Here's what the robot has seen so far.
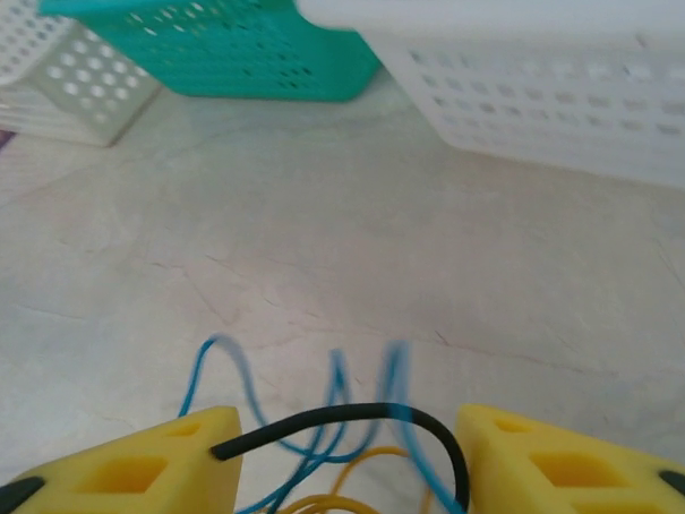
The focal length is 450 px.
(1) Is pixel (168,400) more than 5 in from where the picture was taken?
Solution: Yes.
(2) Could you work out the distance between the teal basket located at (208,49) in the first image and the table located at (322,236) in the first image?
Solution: I'd say 5.7 in.
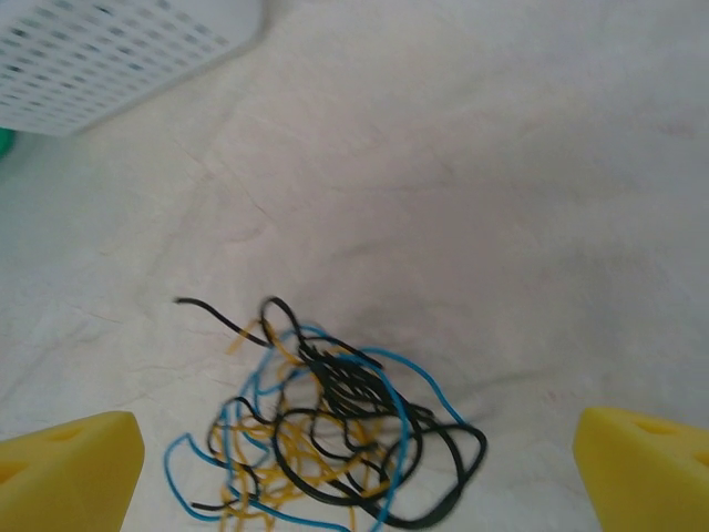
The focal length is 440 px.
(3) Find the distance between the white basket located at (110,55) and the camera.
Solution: About 9.3 in from the camera.
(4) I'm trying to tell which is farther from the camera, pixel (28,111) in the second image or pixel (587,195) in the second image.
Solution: Pixel (28,111) in the second image.
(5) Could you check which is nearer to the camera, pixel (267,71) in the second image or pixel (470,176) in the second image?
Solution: The closer one is pixel (470,176) in the second image.
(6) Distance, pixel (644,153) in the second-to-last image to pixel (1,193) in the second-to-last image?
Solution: approx 19.8 in
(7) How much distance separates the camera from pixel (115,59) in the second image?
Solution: Close to 9.4 in.
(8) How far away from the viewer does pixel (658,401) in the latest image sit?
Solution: Depth: 5.6 in.
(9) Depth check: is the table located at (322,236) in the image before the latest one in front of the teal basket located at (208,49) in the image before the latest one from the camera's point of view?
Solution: Yes.
